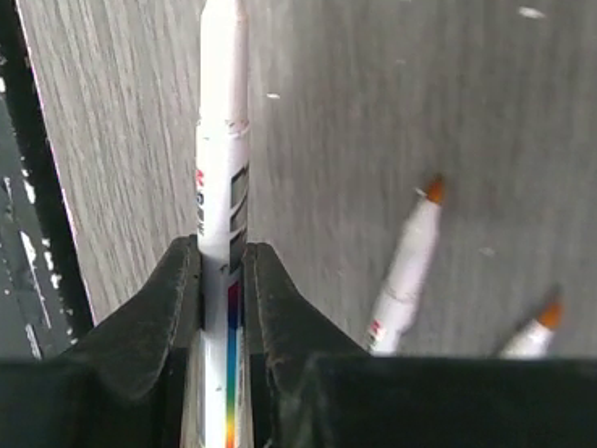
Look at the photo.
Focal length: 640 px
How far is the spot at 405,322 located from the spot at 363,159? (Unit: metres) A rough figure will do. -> Approx. 0.05 meters
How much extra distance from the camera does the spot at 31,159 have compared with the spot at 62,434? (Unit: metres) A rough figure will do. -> Approx. 0.15 meters
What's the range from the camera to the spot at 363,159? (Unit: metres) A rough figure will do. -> Approx. 0.16 meters
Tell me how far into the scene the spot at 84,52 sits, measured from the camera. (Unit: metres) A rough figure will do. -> Approx. 0.16 meters
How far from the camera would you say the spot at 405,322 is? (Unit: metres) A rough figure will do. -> Approx. 0.18 meters
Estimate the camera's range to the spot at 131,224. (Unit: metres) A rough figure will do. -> Approx. 0.19 meters
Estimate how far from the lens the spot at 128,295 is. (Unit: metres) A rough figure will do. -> Approx. 0.21 meters
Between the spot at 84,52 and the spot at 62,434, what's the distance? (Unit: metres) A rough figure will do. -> Approx. 0.15 meters
